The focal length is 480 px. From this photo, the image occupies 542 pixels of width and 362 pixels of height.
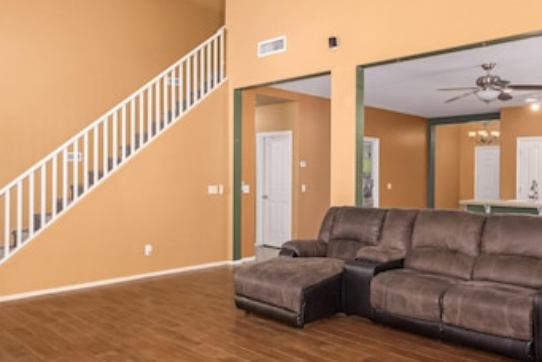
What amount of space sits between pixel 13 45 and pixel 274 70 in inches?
137

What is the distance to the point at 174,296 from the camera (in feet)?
17.2

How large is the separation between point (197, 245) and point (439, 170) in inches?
317

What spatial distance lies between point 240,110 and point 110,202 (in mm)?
2433

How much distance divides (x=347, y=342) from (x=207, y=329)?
1.19 meters

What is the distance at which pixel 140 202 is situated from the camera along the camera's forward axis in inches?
240

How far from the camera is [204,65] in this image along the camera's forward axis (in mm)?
7045

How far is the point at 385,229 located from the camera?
497cm

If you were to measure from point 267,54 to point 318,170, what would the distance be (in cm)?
315

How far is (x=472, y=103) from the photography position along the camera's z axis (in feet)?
32.9

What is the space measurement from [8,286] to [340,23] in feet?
15.6

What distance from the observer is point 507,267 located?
13.5ft

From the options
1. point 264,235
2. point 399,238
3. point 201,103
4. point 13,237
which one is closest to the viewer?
point 399,238

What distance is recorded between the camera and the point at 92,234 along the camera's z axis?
5614 mm

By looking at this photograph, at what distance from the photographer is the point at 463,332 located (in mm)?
3810

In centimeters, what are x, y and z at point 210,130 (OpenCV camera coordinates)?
(-90, -73, 694)

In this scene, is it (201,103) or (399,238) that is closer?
(399,238)

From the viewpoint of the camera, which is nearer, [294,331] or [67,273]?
[294,331]

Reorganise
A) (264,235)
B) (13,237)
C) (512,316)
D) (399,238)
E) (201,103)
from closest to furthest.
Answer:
(512,316) → (399,238) → (13,237) → (201,103) → (264,235)

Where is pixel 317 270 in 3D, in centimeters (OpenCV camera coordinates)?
(40, 82, 445)

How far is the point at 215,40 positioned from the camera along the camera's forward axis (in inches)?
286

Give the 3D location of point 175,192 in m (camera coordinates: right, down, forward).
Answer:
(-1.33, 0.16, 6.51)

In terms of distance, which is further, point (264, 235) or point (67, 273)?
point (264, 235)
